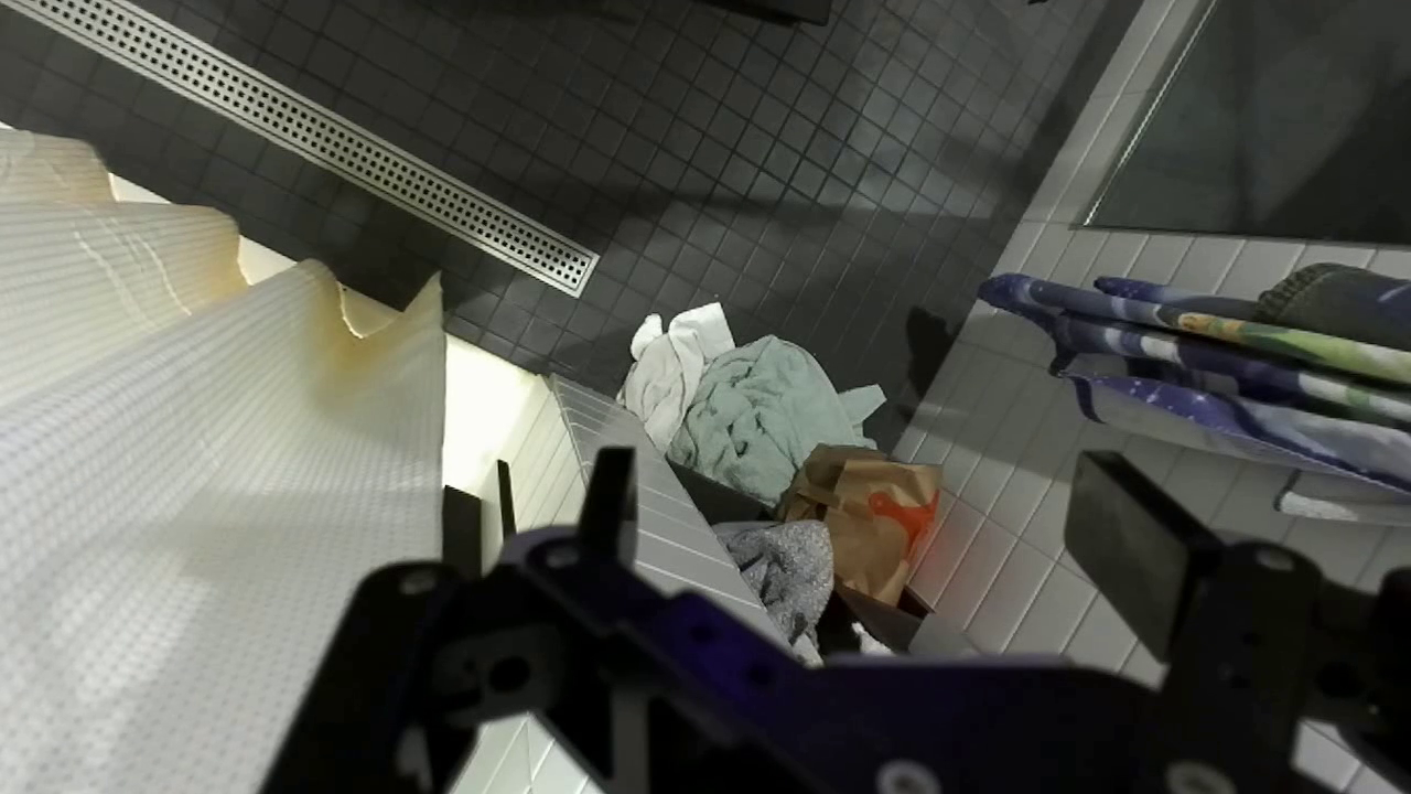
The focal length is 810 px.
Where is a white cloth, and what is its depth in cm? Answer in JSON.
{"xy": [672, 369], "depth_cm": 126.5}
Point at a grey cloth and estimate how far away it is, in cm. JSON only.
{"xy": [783, 569], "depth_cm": 90.3}
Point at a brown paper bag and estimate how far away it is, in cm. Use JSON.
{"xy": [878, 519], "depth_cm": 113.1}
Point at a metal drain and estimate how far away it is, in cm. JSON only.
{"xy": [319, 137], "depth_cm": 109.3}
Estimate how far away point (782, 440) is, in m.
1.28
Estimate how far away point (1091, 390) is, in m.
0.92
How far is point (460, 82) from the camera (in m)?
1.12
